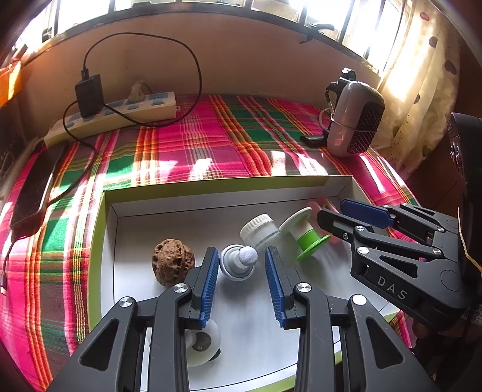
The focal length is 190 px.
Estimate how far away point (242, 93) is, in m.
0.381
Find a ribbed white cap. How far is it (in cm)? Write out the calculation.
Pixel: (263, 218)
Endpoints: (240, 236), (268, 215)
Size in pixels = √((268 - 240)² + (236 - 215)²) = 35 px
Real size ≈ 2.6 cm
Distance = focal length · real size / size in pixels = 190 · 2.6 / 35 = 14.1 cm
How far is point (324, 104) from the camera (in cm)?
46.3
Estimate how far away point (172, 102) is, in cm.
24.8
